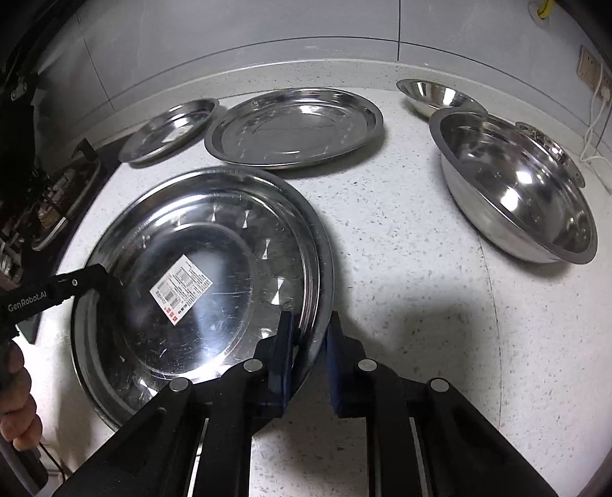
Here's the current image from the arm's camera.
**Question:** Between pixel (208, 325) and pixel (443, 76), how far is it in m? Tell me briefly.
**Answer:** About 0.448m apart.

**Question:** am i right that pixel (205, 188) is further from camera than pixel (208, 325)
**Answer:** Yep.

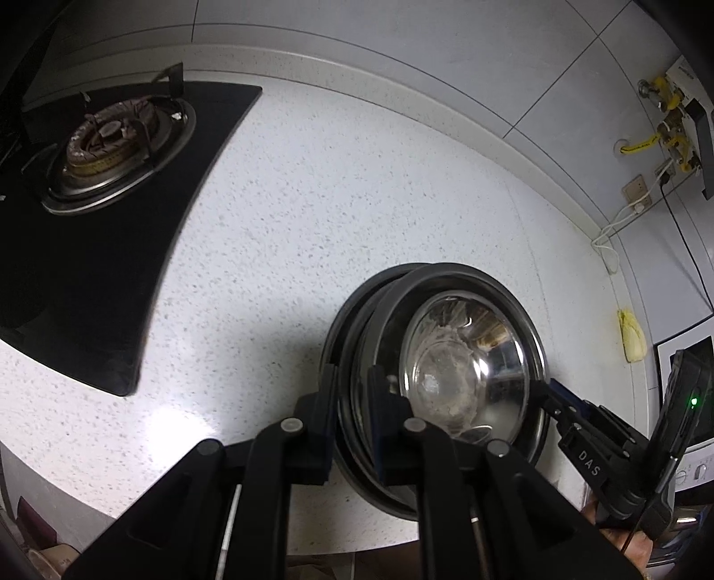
**Question:** Between pixel (425, 278) and pixel (580, 320), how far is it in m? Tell me briefly.
**Answer:** About 0.389m apart.

**Question:** am i right that pixel (316, 404) is further from camera than pixel (580, 320)
**Answer:** Nope.

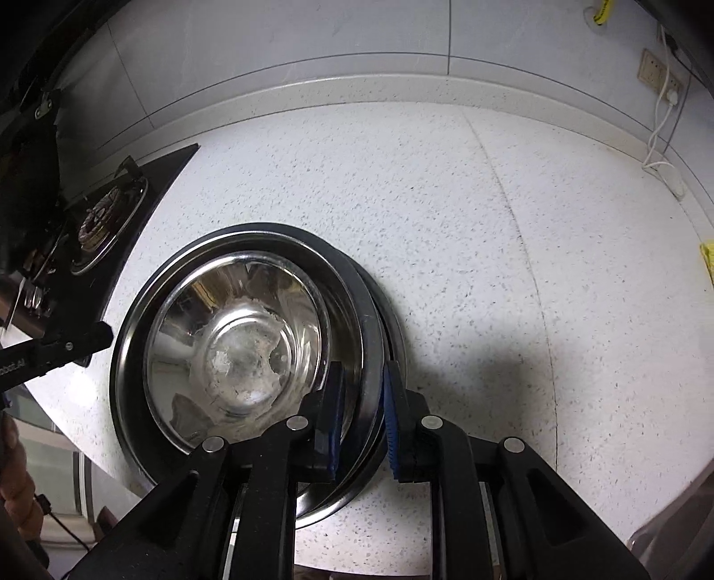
**Question:** Between pixel (454, 148) and pixel (485, 452), how far is it in m? Tell me briefly.
**Answer:** About 0.310m apart.

**Question:** am i right that pixel (314, 96) is further from camera than pixel (592, 273)
**Answer:** Yep.

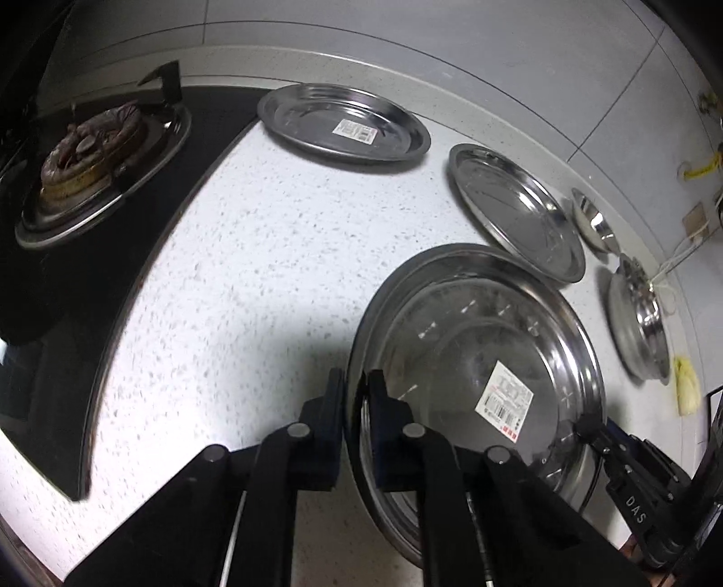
**Question:** Between pixel (485, 400) and pixel (227, 423), how far is it in m? Tell me briefly.
**Answer:** About 0.133m apart.

**Question:** am i right that pixel (326, 314) is further from camera than pixel (227, 423)
**Answer:** Yep.

